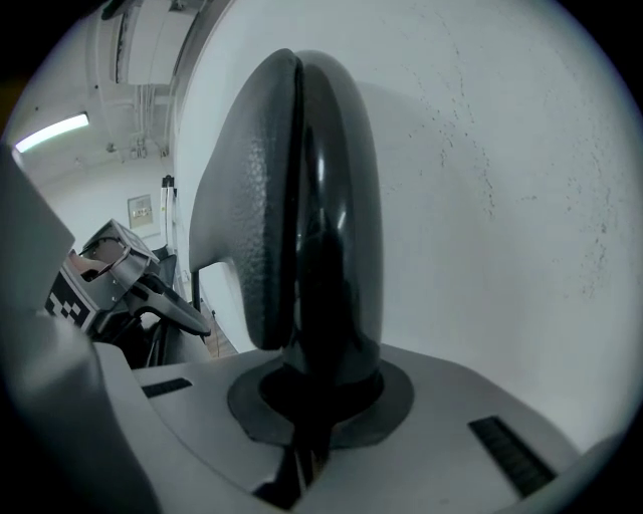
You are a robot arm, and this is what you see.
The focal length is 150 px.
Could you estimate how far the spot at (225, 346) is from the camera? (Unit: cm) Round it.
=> 110 centimeters
